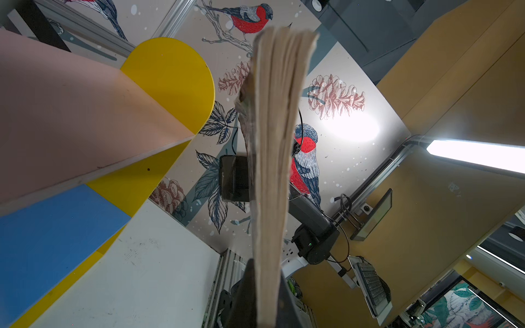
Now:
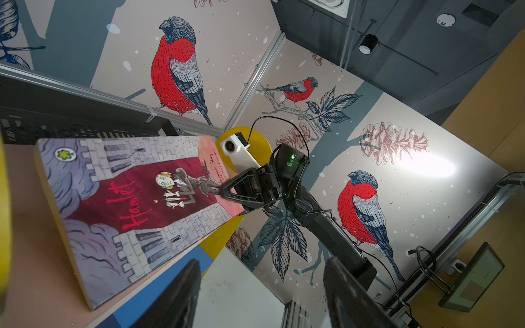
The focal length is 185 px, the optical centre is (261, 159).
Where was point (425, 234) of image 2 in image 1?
[347, 184]
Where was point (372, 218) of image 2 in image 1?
[309, 170]
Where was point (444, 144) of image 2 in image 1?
[375, 105]
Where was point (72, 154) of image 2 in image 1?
out of view
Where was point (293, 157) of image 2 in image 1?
moved
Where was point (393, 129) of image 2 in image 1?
[339, 85]
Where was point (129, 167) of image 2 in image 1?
out of view
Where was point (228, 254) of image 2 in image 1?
[155, 209]
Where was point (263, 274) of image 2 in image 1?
[198, 227]
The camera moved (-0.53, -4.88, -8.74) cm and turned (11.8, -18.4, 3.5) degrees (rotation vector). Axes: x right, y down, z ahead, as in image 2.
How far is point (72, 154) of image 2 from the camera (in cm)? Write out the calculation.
Match in image 1: out of view, so can't triangulate
Estimated depth ≈ 16.3 cm
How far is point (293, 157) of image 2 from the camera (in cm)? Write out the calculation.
Match in image 1: it moved, so can't triangulate
Estimated depth ≈ 38.8 cm
